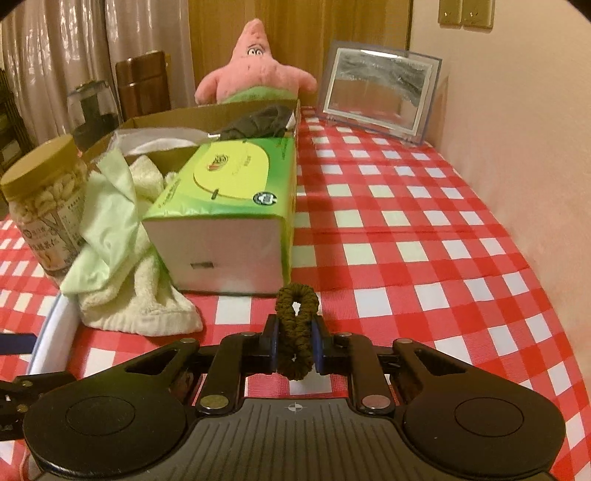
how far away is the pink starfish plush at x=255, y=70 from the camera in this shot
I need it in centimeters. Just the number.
40.7
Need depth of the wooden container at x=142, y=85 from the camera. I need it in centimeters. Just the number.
40.2
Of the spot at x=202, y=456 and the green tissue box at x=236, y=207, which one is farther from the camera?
green tissue box at x=236, y=207
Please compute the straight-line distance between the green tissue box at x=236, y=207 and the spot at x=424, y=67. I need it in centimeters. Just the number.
43.8
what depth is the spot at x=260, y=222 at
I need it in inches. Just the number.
6.3
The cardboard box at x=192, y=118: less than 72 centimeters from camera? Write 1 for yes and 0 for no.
1
